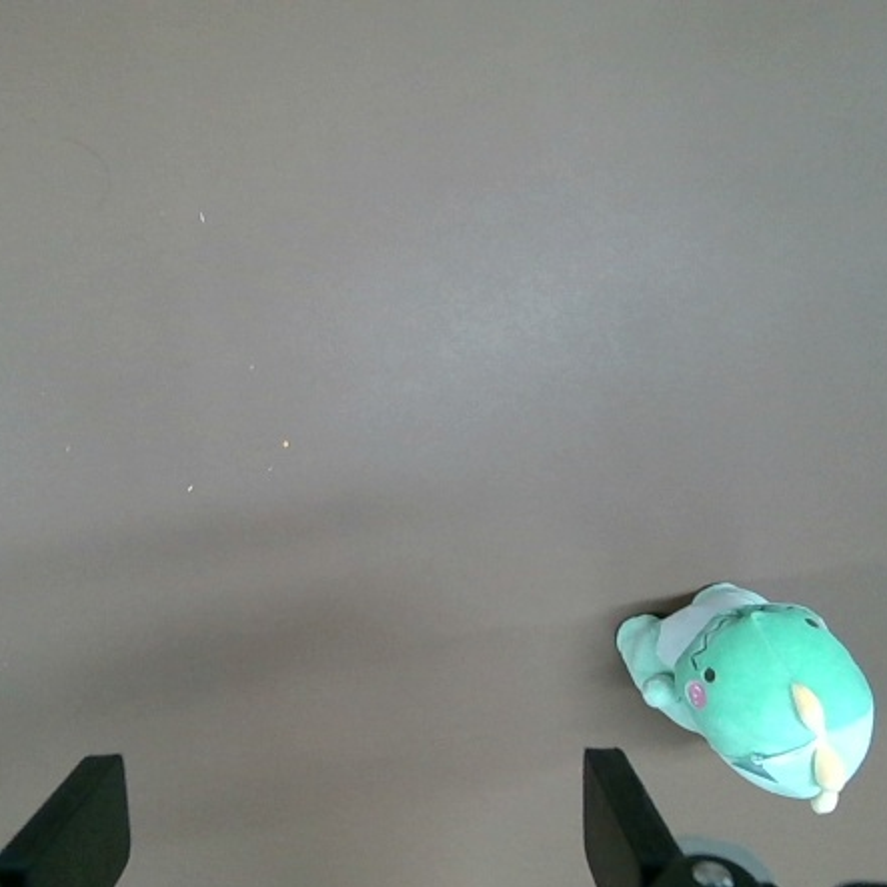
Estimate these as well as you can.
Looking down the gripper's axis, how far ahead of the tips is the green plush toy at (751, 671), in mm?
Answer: 262 mm
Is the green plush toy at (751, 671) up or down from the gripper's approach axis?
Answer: down
